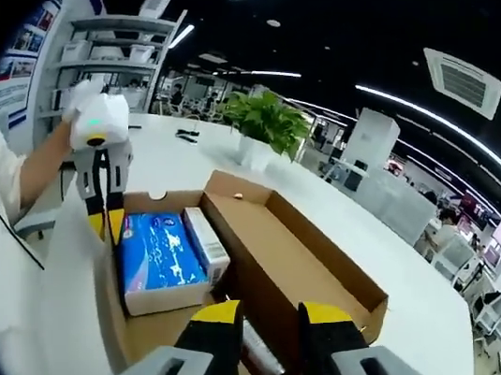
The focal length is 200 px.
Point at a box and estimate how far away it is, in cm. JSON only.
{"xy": [212, 252], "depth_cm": 22.9}
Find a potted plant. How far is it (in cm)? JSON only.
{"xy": [272, 126], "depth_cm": 67.8}
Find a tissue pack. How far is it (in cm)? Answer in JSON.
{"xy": [166, 280], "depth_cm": 17.8}
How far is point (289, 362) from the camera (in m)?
0.165
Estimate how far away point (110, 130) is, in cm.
14.7
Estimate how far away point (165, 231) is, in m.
0.236
